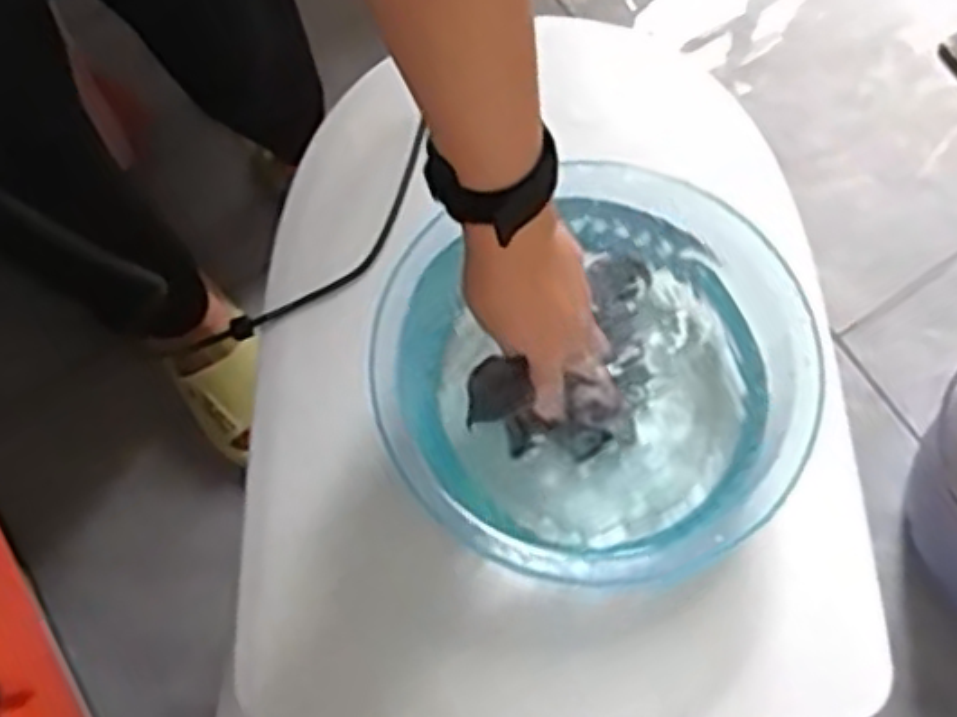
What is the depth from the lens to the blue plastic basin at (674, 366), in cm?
60.1
